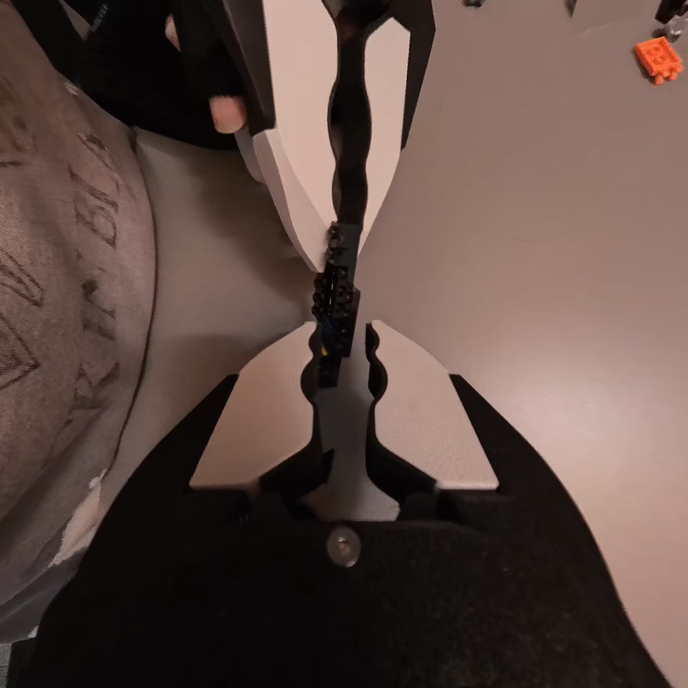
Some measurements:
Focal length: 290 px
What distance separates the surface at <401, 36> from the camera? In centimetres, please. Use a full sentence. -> Relative to the camera, the surface at <401, 36> sits at a depth of 11.1cm.
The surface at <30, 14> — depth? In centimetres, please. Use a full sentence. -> The surface at <30, 14> sits 24.9cm from the camera.
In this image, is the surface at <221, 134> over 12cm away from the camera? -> Yes
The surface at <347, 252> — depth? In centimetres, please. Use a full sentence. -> From the lens, the surface at <347, 252> is about 12.0cm away.
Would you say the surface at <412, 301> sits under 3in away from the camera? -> No
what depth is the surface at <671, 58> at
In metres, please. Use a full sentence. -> The estimated depth of the surface at <671, 58> from the camera is 0.182m.
